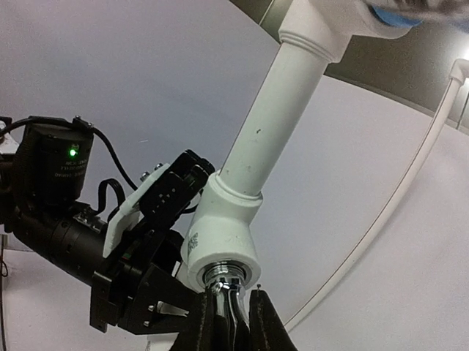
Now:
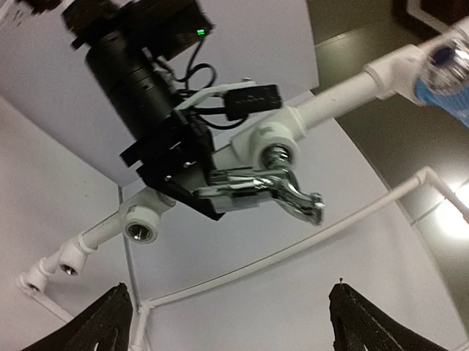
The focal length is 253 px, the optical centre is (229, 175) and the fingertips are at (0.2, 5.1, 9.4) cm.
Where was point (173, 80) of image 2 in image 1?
[94, 215]
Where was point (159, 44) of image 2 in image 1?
[52, 190]
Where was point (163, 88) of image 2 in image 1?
[88, 230]
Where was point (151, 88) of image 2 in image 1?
[77, 238]
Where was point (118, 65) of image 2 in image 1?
[38, 231]
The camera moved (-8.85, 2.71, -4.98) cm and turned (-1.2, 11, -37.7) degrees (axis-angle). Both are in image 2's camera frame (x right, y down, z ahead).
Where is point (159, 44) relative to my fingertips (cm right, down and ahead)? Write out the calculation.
In image 1: (52, 190)
Lens distortion: too large to triangulate
Estimated depth ≈ 19.5 cm
Right of the camera ≈ -6.1 cm
Down from the camera ≈ -11.5 cm
From the fingertips = (right, down, depth) - fingertips = (-6.1, -11.5, 19.5) - (0.2, 5.1, 9.4) = (-6.3, -16.6, 10.1) cm
Between the fingers? no
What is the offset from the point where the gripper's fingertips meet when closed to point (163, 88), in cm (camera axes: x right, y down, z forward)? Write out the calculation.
In image 1: (88, 230)
Lens distortion: too large to triangulate
Estimated depth ≈ 20.7 cm
Right of the camera ≈ -5.8 cm
Down from the camera ≈ -7.7 cm
From the fingertips = (right, down, depth) - fingertips = (-5.8, -7.7, 20.7) - (0.2, 5.1, 9.4) = (-6.0, -12.8, 11.3) cm
Between the fingers? no
